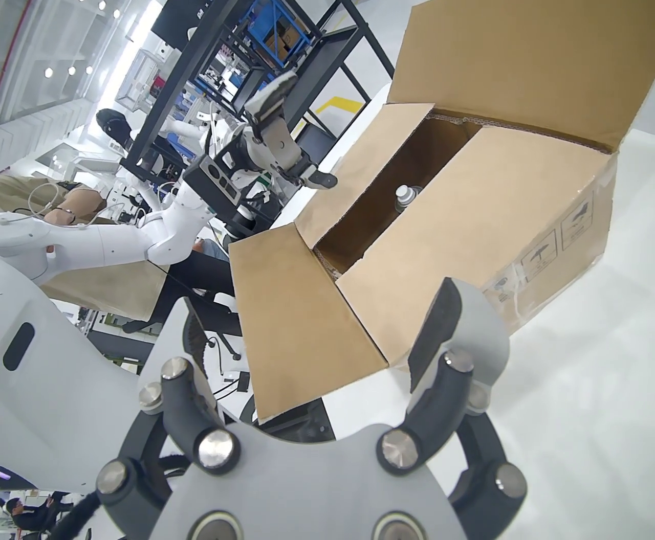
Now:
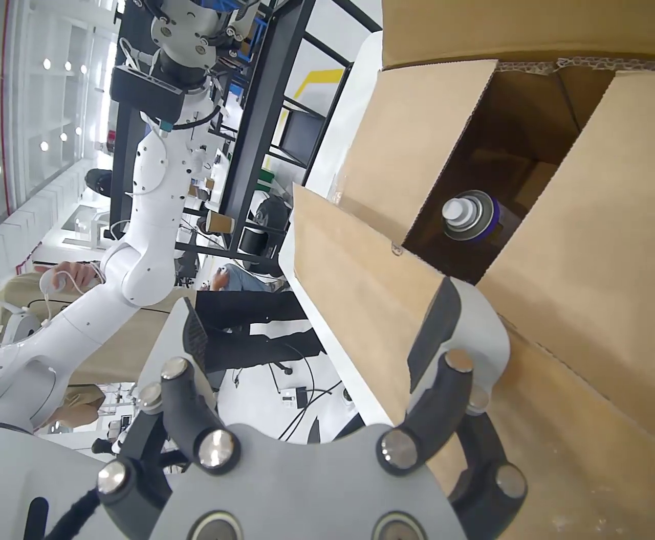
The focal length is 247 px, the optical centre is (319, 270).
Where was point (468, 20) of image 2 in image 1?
[432, 90]
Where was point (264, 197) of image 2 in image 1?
[262, 189]
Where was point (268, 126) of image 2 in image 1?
[289, 122]
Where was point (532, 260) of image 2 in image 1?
[427, 200]
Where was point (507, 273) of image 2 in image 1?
[415, 206]
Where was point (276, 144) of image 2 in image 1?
hidden
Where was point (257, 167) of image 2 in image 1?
hidden
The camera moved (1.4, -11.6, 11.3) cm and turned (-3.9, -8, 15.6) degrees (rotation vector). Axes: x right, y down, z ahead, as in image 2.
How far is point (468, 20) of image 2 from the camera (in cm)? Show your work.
In image 1: (432, 90)
Lens distortion: too large to triangulate
Depth ≈ 13.6 cm
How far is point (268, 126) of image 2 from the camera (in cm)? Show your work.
In image 1: (289, 122)
Lens distortion: too large to triangulate
Depth ≈ 67.8 cm
